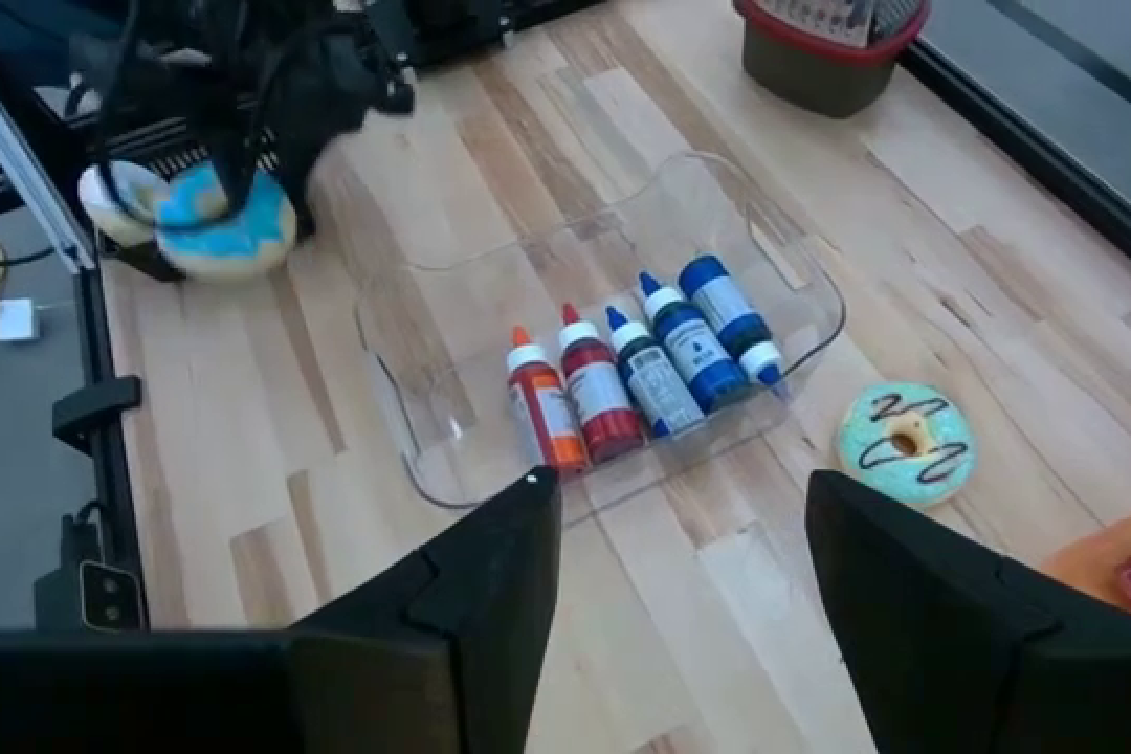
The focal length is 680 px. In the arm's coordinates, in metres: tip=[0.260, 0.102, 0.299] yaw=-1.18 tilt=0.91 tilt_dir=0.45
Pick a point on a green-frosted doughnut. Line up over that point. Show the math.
Green-frosted doughnut: pixel (905, 445)
Where the gripper would land: (688, 708)
Gap right in the image ≈ 0.144 m
Gap up in the image ≈ 0.147 m
Image right, in the arm's axes = (cos(yaw), sin(yaw)) = (cos(-1.18), sin(-1.18)) = (0.381, -0.925)
Image up, in the arm's axes = (-sin(yaw), cos(yaw)) = (0.925, 0.381)
Move = gap right · image right + gap up · image up = 0.144 · (0.381, -0.925) + 0.147 · (0.925, 0.381) = (0.191, -0.077) m
New position = tip + move = (0.260, 0.102) + (0.191, -0.077) = (0.451, 0.025) m
Length of the move = √(0.191² + (-0.077)²) = 0.206 m
Lined up to begin with (within 0.02 m)? 0.206 ≥ 0.02, so no
